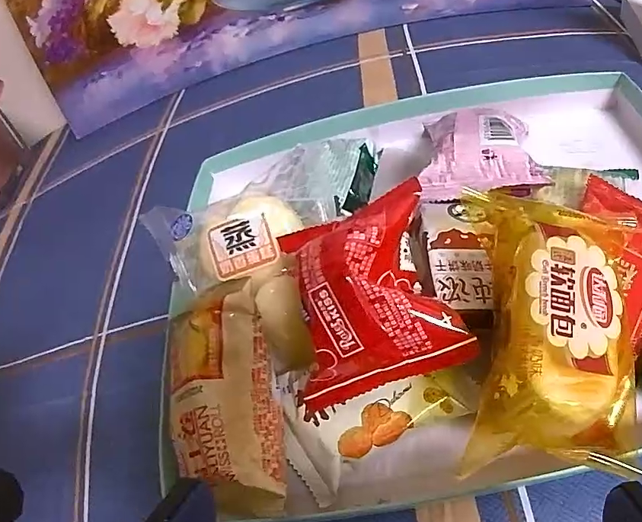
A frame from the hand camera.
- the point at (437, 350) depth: 16.2 cm
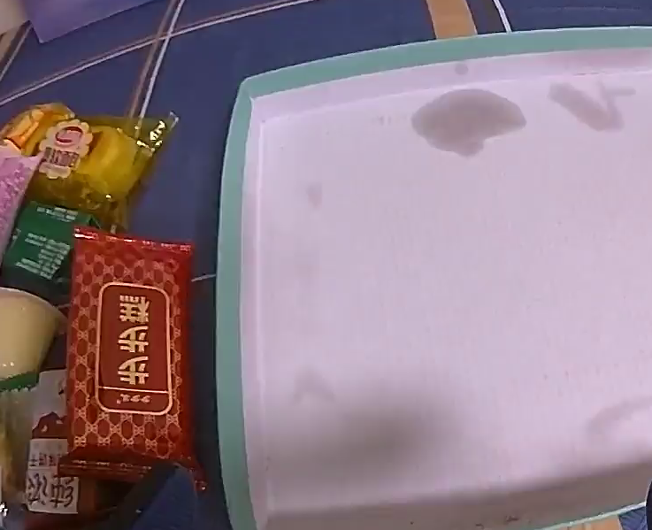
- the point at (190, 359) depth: 23.3 cm
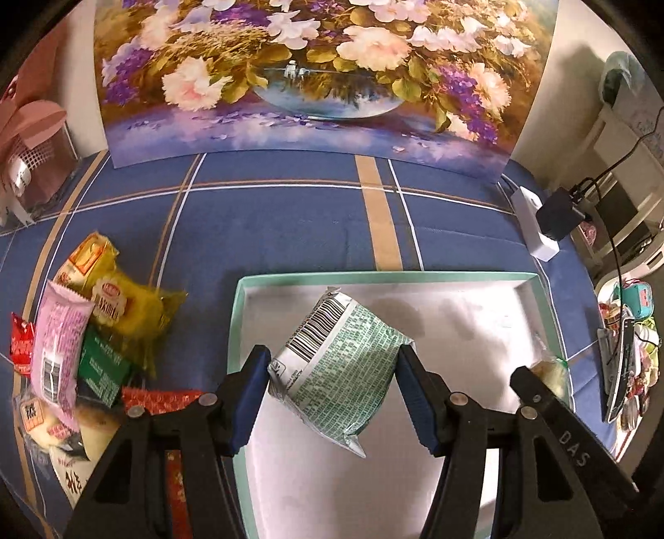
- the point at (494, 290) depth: 22.2 cm
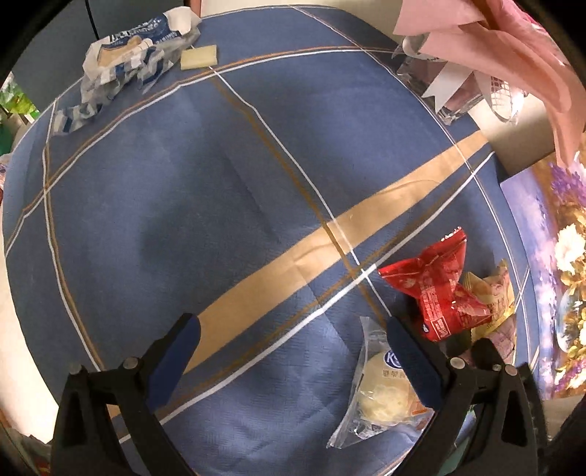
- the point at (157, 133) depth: 14.3 cm
